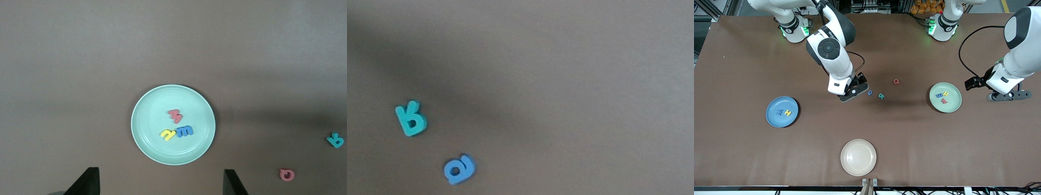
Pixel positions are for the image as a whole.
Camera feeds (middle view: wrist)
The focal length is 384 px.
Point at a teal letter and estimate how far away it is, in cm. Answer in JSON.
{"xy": [411, 118], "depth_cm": 40.9}
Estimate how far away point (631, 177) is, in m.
0.395
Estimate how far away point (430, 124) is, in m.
0.415
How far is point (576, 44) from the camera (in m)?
0.392
